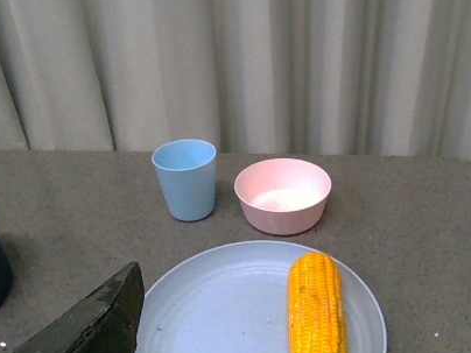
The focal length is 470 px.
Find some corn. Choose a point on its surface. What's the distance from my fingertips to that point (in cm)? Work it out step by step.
Where the fingertips would meet: at (322, 274), depth ≈ 10.0 cm
Corn: at (317, 336), depth ≈ 36.6 cm
Ahead = object depth - fingertip depth = 36.6 - 10.0 = 26.6 cm
Right of the fingertips ≈ 1.7 cm
Down from the fingertips ≈ 10.9 cm
Distance = sqrt(ahead^2 + right^2 + down^2) = sqrt(26.6^2 + 1.7^2 + 10.9^2) = 28.8 cm
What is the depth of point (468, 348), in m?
0.409
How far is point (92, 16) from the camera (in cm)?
65.5
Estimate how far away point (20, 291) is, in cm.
48.4
